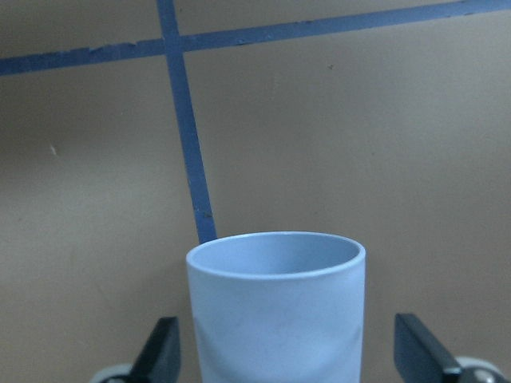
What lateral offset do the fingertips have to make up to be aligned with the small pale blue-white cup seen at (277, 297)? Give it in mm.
Left by 4 mm
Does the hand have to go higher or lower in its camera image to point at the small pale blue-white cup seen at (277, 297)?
Up
